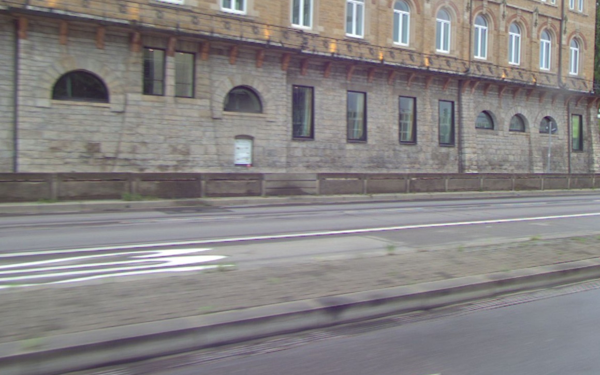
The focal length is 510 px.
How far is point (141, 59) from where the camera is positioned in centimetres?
1887

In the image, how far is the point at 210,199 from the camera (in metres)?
16.3

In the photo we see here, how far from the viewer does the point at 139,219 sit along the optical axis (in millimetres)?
11904

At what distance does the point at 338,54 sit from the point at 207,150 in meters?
7.89

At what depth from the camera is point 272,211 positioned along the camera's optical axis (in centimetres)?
1375

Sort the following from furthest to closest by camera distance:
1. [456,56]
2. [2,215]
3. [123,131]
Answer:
1. [456,56]
2. [123,131]
3. [2,215]

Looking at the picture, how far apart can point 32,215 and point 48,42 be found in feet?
24.8

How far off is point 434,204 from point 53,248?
11.6 metres

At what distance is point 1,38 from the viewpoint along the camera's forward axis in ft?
56.1

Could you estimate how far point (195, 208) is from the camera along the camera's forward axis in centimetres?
1460

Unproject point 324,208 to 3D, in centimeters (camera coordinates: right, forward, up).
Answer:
(73, 1496, -58)

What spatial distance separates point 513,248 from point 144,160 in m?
14.5

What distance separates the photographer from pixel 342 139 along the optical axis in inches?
928

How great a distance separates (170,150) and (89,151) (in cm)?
274

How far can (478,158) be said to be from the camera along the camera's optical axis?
27956 millimetres

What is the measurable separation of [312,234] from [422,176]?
12.3m

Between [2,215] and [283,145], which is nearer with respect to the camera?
[2,215]

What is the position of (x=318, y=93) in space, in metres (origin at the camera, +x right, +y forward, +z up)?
(0.84, 22.93, 4.08)

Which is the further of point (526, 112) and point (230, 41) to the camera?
point (526, 112)

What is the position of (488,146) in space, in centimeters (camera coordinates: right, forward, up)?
(1071, 2832, 223)

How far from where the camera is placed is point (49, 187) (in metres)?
14.5

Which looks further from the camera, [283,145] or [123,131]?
[283,145]

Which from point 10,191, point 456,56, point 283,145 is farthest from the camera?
point 456,56
